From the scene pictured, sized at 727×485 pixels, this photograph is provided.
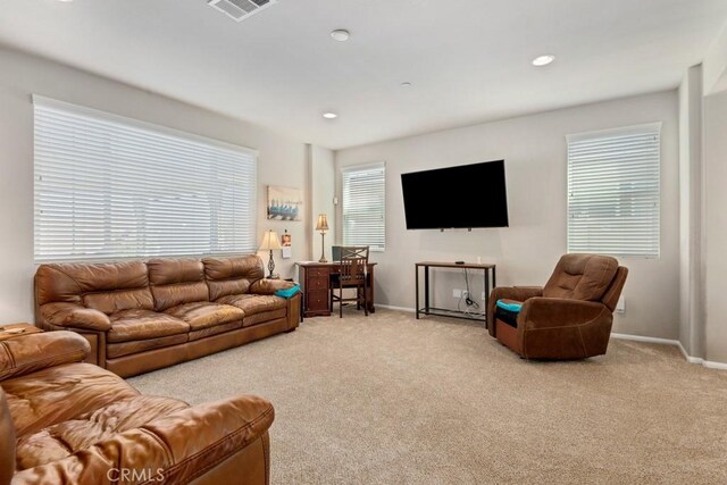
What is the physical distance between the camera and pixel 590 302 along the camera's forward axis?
3.43m

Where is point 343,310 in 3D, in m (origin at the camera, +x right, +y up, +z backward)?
(-0.31, -1.06, -5.81)

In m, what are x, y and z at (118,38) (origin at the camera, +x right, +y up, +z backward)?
(-1.90, 1.59, -2.92)

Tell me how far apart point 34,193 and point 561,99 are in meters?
5.33

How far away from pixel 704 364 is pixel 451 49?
138 inches

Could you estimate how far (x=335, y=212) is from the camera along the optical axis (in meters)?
6.59

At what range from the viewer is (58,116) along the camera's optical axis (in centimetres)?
346

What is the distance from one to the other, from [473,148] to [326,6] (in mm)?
3232

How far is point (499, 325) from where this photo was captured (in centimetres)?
392

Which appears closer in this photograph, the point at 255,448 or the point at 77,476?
the point at 77,476

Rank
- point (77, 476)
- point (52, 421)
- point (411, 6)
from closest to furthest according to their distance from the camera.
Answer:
1. point (77, 476)
2. point (52, 421)
3. point (411, 6)

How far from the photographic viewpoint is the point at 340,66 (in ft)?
11.1

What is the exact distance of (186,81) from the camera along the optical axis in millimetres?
3719

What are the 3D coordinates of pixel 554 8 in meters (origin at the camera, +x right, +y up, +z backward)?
(1.29, 1.58, -2.54)

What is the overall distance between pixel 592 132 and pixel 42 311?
5704mm

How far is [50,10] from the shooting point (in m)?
2.58

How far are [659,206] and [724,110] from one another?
42.6 inches

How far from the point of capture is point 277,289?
456cm

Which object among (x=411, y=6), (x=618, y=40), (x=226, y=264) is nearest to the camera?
(x=411, y=6)

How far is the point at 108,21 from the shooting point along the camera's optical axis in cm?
269

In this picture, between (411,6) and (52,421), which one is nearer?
(52,421)

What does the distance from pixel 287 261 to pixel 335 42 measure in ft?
11.4
